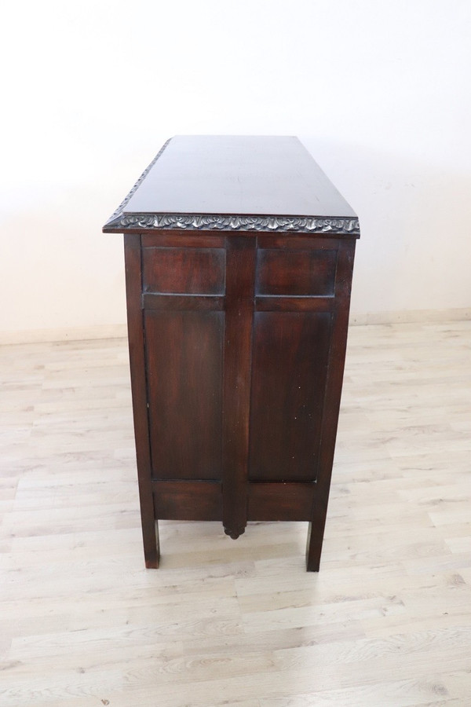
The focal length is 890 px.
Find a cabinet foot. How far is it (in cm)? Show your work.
Pixel: (151, 546)
Endpoints: (152, 524), (152, 569)
Span in the image = 569 - 524 = 45 px
Real span ~ 13.0 cm
Distance from the camera = focal length * real span / span in the image = 890 * 13.0 / 45 = 257.1 cm
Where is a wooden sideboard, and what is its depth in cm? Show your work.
Pixel: (235, 334)
Endpoints: (235, 139), (235, 535)
Span in the image = 535 - 139 = 396 px
Real span ~ 102.4 cm
Distance from the camera = focal length * real span / span in the image = 890 * 102.4 / 396 = 230.1 cm
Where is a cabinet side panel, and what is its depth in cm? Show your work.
Pixel: (185, 392)
Endpoints: (184, 312), (187, 478)
Span in the image = sqrt((187 - 184)**2 + (478 - 312)**2) = 166 px
Real span ~ 43.9 cm
Distance from the camera = focal length * real span / span in the image = 890 * 43.9 / 166 = 235.4 cm
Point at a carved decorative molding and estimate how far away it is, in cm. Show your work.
Pixel: (224, 220)
Endpoints: (115, 210), (358, 229)
Span in the image = sqrt((358 - 115)**2 + (229 - 210)**2) = 244 px
Real span ~ 57.6 cm
Distance from the camera = focal length * real span / span in the image = 890 * 57.6 / 244 = 210.1 cm
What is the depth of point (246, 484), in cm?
248.9
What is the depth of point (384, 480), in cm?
300.5
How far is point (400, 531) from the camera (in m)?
2.77
